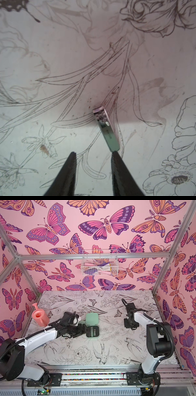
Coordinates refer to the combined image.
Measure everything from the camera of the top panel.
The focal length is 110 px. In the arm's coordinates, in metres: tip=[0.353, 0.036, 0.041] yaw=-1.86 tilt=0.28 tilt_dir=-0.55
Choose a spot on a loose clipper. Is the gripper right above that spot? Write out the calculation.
Loose clipper: at (104, 128)
Spot straight below the gripper: (92, 138)
Error right in the image ≈ 0.013 m
Error up in the image ≈ 0.013 m
Image right, in the arm's axes = (cos(yaw), sin(yaw)) = (cos(-1.86), sin(-1.86)) = (-0.285, -0.958)
Image up, in the arm's axes = (-sin(yaw), cos(yaw)) = (0.958, -0.285)
Move = error right × image right + error up × image up = 0.013 × (-0.285, -0.958) + 0.013 × (0.958, -0.285) = (0.009, -0.016) m
Goal = tip + move = (0.353, 0.036) + (0.009, -0.016) = (0.362, 0.020) m
Distance to move = √(0.009² + (-0.016)²) = 0.018 m
Lined up (within 0.02 m)? 0.018 < 0.02, so yes
